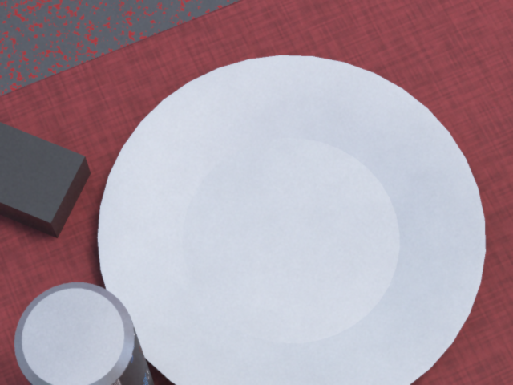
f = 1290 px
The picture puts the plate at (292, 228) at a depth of 0.722 m.
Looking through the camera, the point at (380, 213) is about 0.725 m away.
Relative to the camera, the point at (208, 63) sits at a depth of 0.763 m.
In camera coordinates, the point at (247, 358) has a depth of 0.690 m.
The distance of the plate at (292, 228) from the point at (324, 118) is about 0.068 m.
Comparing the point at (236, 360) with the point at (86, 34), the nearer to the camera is the point at (236, 360).
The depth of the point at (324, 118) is 0.741 m.
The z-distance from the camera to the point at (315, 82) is 0.742 m.
